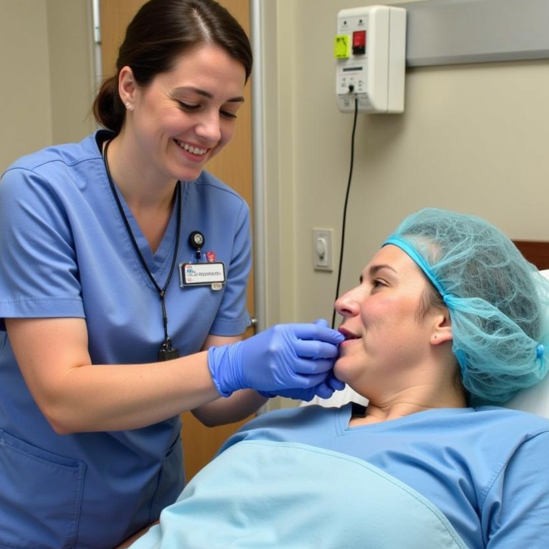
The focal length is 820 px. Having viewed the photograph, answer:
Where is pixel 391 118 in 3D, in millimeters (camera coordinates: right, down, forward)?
(310, -413, 2193)

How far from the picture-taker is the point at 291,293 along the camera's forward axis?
99.1 inches

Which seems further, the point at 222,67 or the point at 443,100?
the point at 443,100

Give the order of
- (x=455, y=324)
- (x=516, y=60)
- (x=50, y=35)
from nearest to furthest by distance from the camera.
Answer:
(x=455, y=324) < (x=516, y=60) < (x=50, y=35)

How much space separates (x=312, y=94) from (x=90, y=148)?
1018 mm

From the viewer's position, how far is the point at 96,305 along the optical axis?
1.40 metres

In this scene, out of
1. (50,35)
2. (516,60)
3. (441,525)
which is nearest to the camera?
(441,525)

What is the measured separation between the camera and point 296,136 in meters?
2.43

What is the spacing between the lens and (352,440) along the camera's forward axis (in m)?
1.28

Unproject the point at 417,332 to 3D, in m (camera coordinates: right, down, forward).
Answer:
(0.24, 0.10, 1.35)

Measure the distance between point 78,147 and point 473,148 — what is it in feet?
3.35

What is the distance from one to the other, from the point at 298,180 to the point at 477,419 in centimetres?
132

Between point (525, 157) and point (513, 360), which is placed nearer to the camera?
point (513, 360)

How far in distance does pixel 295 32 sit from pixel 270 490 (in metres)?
1.58

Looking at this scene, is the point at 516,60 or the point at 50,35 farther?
the point at 50,35

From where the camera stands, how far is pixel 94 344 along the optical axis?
1.42 metres

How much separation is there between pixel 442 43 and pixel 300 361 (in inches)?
42.7

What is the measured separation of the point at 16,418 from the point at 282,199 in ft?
3.97

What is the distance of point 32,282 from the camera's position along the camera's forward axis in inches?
51.8

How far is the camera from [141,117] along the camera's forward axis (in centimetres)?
141

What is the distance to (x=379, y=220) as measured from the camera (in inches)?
88.8

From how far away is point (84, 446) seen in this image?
1.44 m

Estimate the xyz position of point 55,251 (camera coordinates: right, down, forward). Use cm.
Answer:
(-36, -4, 135)
